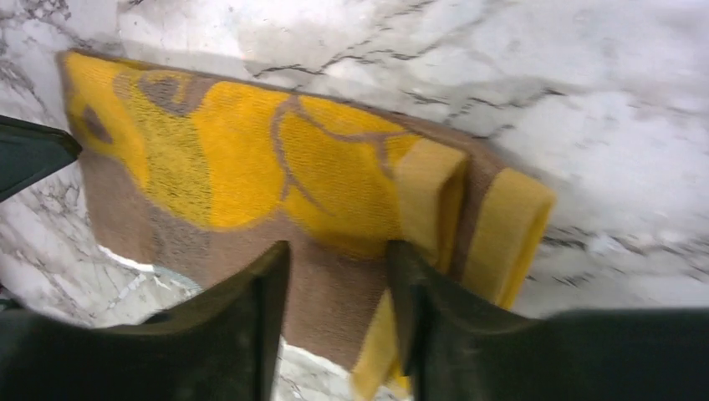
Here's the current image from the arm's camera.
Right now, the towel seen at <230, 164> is 7.3 cm from the gripper tips.
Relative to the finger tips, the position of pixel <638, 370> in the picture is lower.
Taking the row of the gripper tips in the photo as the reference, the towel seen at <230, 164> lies above it.
